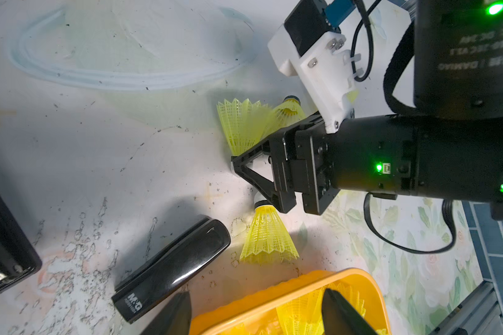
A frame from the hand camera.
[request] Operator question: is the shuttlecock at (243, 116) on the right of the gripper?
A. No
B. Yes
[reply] A
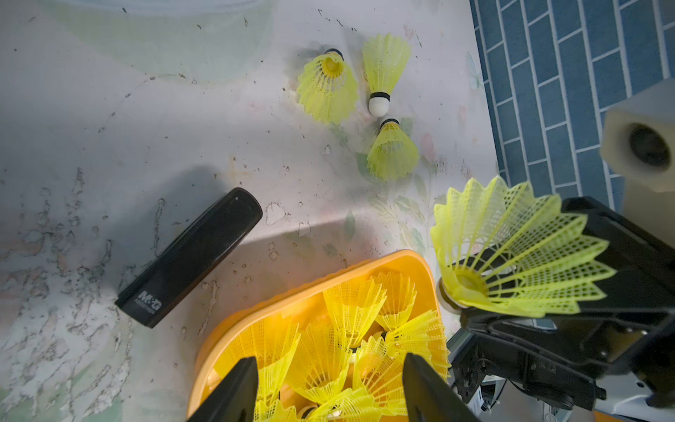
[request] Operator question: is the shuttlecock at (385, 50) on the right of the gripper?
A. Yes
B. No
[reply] A
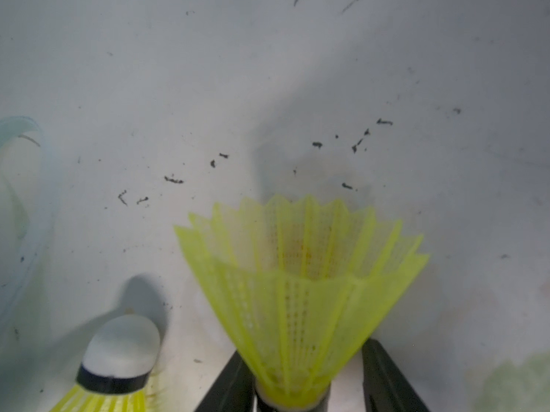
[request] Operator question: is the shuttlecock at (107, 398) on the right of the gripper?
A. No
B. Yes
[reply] A
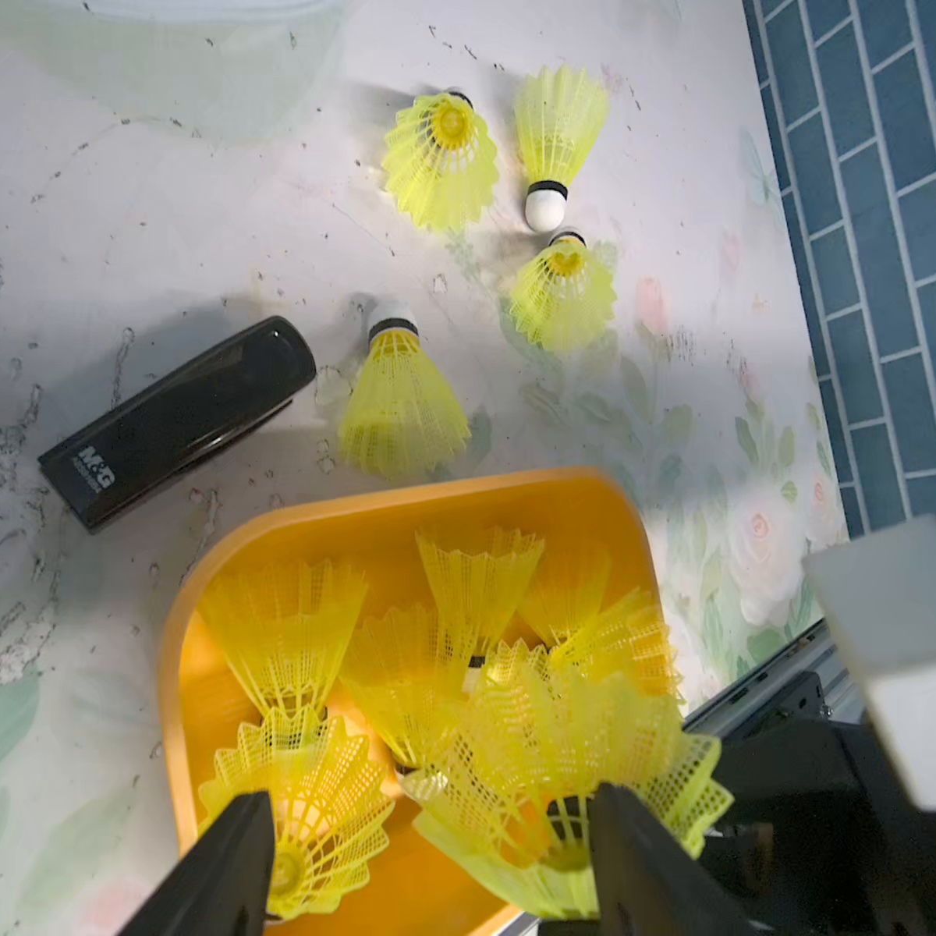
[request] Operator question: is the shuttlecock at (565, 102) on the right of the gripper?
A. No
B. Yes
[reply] B
